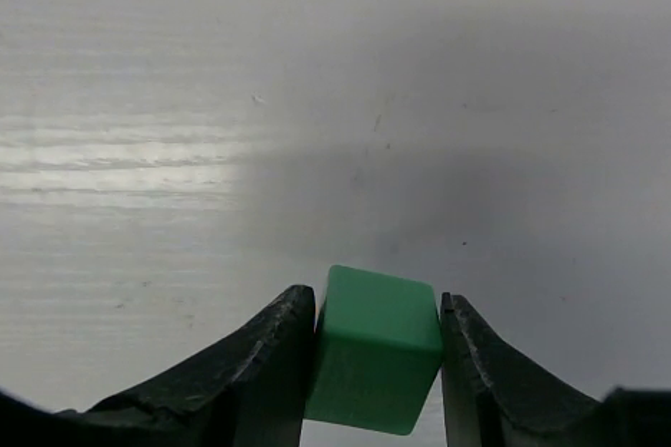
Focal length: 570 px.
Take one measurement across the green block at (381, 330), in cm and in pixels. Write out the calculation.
True size ≈ 4.0 cm
Endpoints: (364, 429), (391, 277)
Size in the image = √((391 − 364)² + (429 − 277)²) = 154 px
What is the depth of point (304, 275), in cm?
19.8
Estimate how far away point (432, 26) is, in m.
0.190
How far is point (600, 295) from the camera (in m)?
0.219
